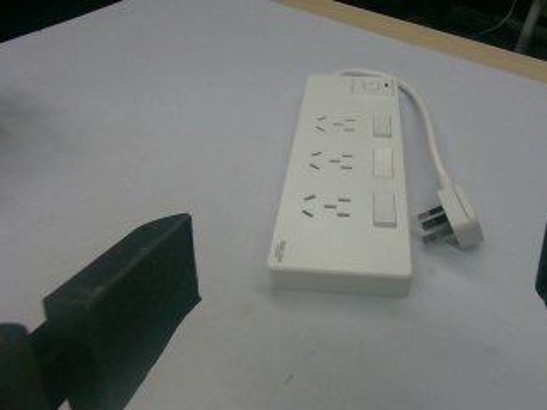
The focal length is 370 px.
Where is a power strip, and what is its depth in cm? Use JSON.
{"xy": [341, 251], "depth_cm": 22.4}
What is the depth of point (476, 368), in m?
0.20
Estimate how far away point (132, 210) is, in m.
0.28
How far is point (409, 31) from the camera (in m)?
0.51
